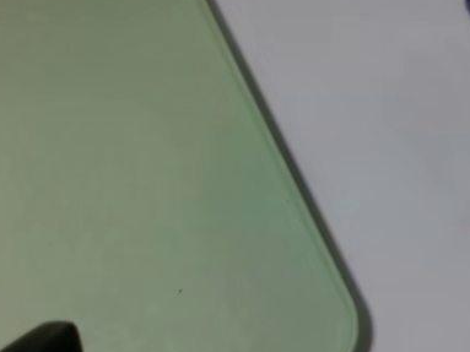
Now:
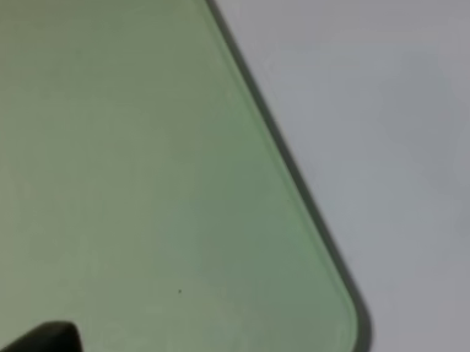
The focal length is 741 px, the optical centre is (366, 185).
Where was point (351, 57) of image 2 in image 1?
[352, 56]
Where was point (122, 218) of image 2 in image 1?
[122, 218]
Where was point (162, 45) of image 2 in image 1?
[163, 45]
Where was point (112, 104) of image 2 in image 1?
[112, 104]
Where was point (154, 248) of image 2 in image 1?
[154, 247]
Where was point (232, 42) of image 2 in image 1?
[233, 41]
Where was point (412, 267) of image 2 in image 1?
[413, 267]
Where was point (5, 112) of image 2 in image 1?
[6, 111]
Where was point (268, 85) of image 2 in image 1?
[268, 84]
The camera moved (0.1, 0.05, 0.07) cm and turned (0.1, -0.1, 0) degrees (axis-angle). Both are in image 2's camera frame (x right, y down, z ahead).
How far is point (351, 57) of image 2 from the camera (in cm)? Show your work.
Match in image 1: (352, 56)
Lens distortion: small
Corrected for the turn = (352, 56) rotated by (-0.1, 0.1, 0) degrees = (353, 57)
Shift in x = 353 - 351 = 2 px, too small to triangulate
Depth by eye ~ 47.9 cm
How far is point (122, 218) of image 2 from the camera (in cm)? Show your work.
Match in image 1: (122, 218)
Lens distortion: small
Corrected for the turn = (122, 218) rotated by (-0.1, 0.1, 0) degrees = (123, 219)
Shift in x = 123 - 122 = 1 px, too small to triangulate
Depth by eye ~ 45.0 cm
